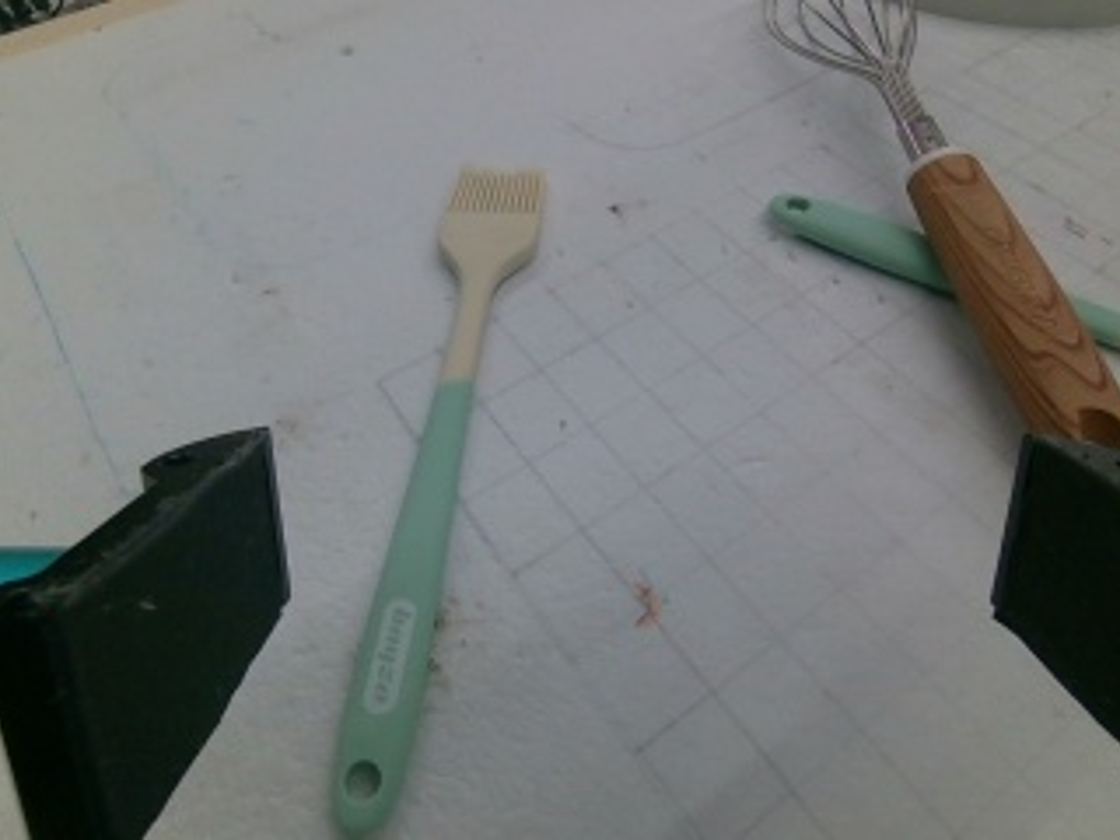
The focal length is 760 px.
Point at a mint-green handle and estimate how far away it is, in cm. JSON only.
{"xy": [390, 673], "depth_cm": 16.1}
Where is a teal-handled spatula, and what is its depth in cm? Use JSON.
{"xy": [848, 232], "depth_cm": 23.2}
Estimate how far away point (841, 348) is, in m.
0.215
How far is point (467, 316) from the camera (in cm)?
22.2
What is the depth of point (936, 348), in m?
0.214
